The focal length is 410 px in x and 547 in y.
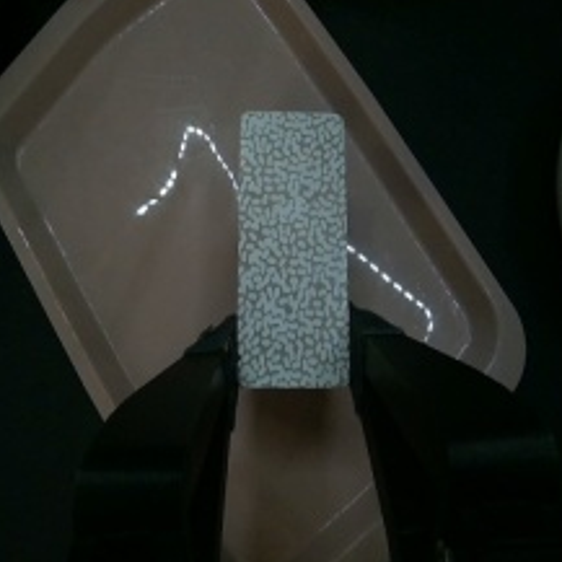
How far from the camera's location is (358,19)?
0.179 m

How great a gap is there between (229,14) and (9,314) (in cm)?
13.0

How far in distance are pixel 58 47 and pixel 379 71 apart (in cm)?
13.2

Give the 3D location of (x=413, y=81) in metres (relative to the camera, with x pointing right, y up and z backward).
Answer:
(0.057, 0.064, -0.175)

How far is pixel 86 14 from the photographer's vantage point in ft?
0.526

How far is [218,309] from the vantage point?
15.7cm

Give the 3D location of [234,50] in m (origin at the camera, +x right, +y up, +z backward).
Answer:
(-0.020, 0.073, -0.170)

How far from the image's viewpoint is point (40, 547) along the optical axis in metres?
0.148

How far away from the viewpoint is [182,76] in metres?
0.168

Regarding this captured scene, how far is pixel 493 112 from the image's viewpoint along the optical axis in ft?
0.567

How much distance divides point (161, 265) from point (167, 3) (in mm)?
86

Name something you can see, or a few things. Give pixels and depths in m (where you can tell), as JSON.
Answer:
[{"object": "pink tray", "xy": [94, 185], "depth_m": 0.162}, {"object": "rice", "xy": [299, 236]}]

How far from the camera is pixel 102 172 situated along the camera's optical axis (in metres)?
0.163

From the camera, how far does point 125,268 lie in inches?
6.21
